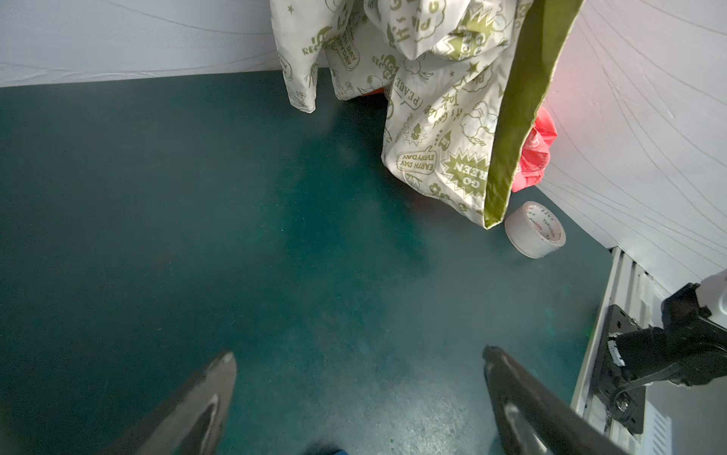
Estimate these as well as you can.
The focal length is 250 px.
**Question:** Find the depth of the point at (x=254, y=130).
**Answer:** Approx. 402 mm.

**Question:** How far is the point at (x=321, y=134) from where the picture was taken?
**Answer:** Approx. 452 mm.

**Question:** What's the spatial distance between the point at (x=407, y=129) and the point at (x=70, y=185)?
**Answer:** Approx. 382 mm.

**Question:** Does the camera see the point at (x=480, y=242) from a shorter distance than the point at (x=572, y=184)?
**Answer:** Yes.

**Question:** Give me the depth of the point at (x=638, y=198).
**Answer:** Approx. 541 mm.

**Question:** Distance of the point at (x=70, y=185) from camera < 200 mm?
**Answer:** No.

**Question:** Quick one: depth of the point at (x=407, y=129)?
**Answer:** Approx. 330 mm.

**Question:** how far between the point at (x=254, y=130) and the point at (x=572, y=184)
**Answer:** Approx. 700 mm.

